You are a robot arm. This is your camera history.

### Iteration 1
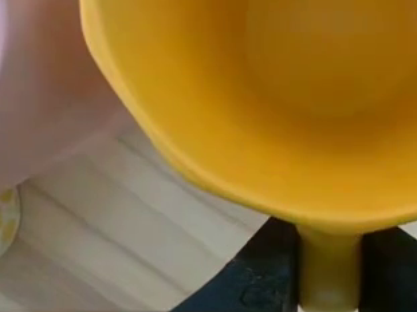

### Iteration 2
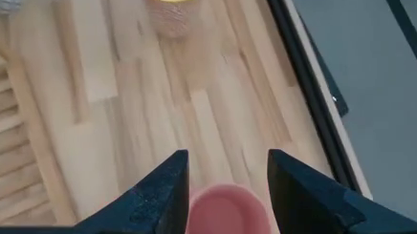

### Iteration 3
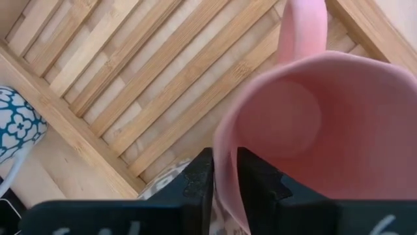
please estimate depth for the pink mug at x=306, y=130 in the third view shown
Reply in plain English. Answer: Measured from the camera, the pink mug at x=306, y=130 in the third view shown is 169 mm away.
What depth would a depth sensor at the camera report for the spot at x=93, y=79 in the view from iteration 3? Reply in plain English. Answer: The camera is separated from the spot at x=93, y=79 in the view from iteration 3 by 200 mm.
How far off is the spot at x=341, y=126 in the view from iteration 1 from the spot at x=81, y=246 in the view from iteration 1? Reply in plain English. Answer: As the crow flies, the spot at x=81, y=246 in the view from iteration 1 to the spot at x=341, y=126 in the view from iteration 1 is 129 mm.
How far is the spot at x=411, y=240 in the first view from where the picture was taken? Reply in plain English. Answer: The z-distance from the camera to the spot at x=411, y=240 in the first view is 79 mm.
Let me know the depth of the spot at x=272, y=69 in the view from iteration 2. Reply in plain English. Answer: Along the camera's viewing axis, the spot at x=272, y=69 in the view from iteration 2 is 464 mm out.
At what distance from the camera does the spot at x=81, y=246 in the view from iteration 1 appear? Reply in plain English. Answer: Seen from the camera, the spot at x=81, y=246 in the view from iteration 1 lies at a depth of 201 mm.
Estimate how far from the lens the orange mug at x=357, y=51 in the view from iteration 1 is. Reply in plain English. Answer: The orange mug at x=357, y=51 in the view from iteration 1 is at a depth of 128 mm.
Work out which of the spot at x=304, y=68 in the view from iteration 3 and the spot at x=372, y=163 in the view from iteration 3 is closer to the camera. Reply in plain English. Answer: The spot at x=304, y=68 in the view from iteration 3 and the spot at x=372, y=163 in the view from iteration 3 differ in depth, and the closer of them is the spot at x=304, y=68 in the view from iteration 3.
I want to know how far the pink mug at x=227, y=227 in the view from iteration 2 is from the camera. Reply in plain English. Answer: The camera is separated from the pink mug at x=227, y=227 in the view from iteration 2 by 388 mm.
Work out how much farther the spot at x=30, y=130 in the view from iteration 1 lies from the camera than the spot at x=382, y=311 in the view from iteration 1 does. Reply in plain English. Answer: From the camera, the spot at x=30, y=130 in the view from iteration 1 is more distant than the spot at x=382, y=311 in the view from iteration 1 by 27 mm.
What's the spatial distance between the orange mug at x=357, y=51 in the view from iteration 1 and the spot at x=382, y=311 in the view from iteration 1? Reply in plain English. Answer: The distance separating the orange mug at x=357, y=51 in the view from iteration 1 and the spot at x=382, y=311 in the view from iteration 1 is roughly 81 mm.
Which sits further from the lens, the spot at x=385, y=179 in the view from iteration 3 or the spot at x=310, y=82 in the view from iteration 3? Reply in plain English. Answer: Between the spot at x=385, y=179 in the view from iteration 3 and the spot at x=310, y=82 in the view from iteration 3, the one that lies farther from the camera is the spot at x=310, y=82 in the view from iteration 3.
